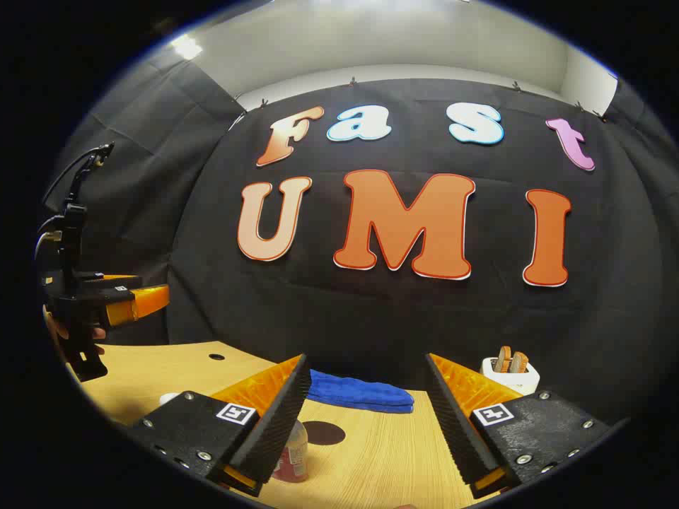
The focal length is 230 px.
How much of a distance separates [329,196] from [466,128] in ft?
1.59

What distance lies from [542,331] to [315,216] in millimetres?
670

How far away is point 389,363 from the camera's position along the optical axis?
47.9cm

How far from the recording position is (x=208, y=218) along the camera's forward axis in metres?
0.77

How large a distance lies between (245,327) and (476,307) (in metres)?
0.64

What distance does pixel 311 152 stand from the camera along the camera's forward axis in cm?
68.2

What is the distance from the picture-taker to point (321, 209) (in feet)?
1.97

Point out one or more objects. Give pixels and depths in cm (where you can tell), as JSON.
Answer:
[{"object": "folded blue cloth", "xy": [358, 393], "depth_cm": 42.6}, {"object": "dark round coaster", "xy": [325, 433]}, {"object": "water bottle", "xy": [293, 452]}, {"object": "white toaster", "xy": [509, 371], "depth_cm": 27.1}]

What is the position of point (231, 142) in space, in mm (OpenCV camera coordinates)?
(-550, -622, 897)

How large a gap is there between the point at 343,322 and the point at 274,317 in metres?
0.21

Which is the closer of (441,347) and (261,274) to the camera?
(441,347)

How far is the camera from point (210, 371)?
17.61 inches

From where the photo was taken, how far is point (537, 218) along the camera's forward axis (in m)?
0.38

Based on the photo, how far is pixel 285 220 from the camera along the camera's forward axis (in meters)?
0.64

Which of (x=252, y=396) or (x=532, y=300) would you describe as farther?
(x=532, y=300)

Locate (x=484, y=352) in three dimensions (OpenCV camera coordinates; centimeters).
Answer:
(32.4, 25.6, 39.4)

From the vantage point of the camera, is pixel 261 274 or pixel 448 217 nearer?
pixel 448 217

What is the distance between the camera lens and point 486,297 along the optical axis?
41.0 centimetres
